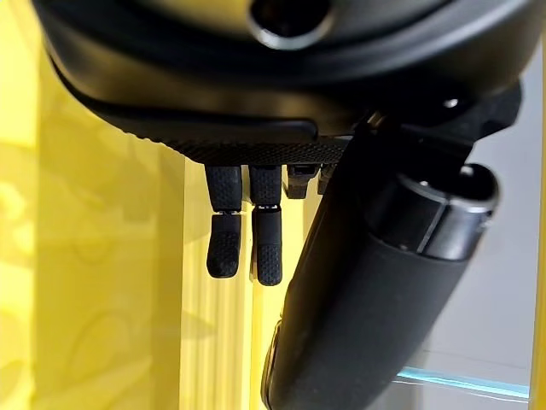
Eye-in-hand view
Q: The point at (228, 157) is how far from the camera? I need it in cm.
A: Approximately 9.1 cm
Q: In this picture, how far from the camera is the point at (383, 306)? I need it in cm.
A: Approximately 6.2 cm
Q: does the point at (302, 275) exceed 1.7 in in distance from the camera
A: Yes
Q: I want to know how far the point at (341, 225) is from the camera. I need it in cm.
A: Approximately 6.0 cm
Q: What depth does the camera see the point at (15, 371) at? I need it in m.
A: Approximately 0.133 m
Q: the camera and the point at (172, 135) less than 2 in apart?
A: No
